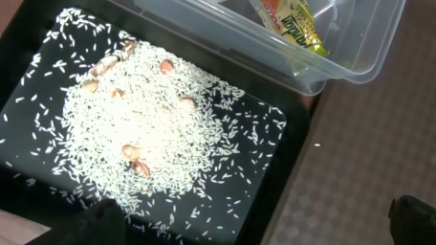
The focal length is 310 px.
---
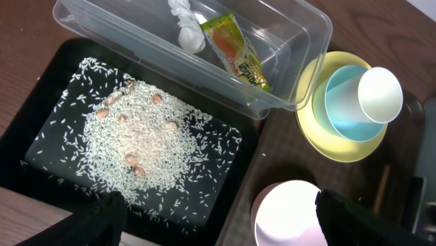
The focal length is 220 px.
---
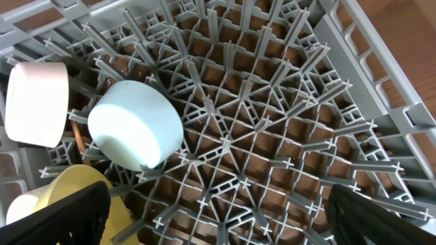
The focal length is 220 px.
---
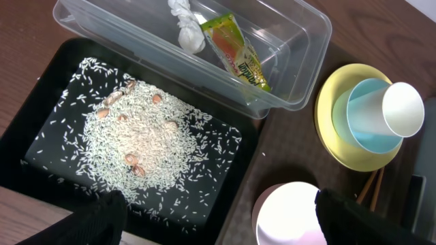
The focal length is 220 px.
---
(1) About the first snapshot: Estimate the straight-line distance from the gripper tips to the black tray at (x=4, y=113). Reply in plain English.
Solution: From the fingertips, the distance to the black tray at (x=4, y=113) comes to 28.4 centimetres.
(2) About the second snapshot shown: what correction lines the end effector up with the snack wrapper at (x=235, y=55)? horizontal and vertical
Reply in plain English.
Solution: Pointing the fingers straight at the snack wrapper at (x=235, y=55) calls for a shift of 2.3 centimetres to the right and 1.8 centimetres up.
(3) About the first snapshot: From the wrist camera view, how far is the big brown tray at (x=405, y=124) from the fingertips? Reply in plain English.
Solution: Distance from the fingertips to the big brown tray at (x=405, y=124): 33.5 centimetres.
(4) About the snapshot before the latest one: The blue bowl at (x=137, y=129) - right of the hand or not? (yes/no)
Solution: No.
